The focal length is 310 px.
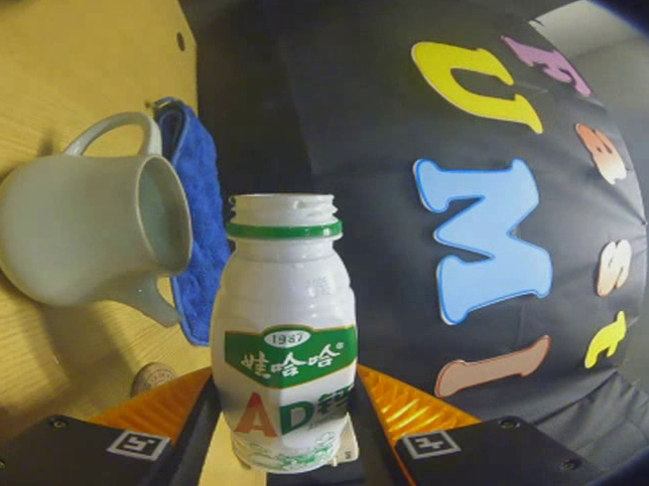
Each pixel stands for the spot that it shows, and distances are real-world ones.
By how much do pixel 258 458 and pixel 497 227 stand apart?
591 millimetres

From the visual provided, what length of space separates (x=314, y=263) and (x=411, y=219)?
43.8cm

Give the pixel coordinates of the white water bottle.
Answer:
(283, 326)

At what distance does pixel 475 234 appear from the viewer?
0.528 metres

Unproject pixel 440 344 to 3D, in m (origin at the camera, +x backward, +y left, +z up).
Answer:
(-0.540, -0.242, -0.217)

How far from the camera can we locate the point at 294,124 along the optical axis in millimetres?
484

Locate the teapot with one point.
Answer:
[77, 231]

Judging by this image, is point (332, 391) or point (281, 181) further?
point (281, 181)

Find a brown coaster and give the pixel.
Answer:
(152,377)

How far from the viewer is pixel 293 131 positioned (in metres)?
0.484

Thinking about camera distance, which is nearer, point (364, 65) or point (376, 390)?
point (376, 390)

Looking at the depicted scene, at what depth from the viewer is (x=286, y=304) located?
0.095 metres

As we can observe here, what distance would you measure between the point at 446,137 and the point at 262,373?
56.7 centimetres

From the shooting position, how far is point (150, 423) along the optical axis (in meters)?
0.072

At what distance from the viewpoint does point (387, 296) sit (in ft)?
1.696

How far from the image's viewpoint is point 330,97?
0.489m

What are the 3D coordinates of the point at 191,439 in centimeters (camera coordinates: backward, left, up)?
(-7.1, 3.9, -7.2)

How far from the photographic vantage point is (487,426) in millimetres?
71

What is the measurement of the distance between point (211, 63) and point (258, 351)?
619 millimetres

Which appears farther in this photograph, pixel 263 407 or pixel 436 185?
pixel 436 185
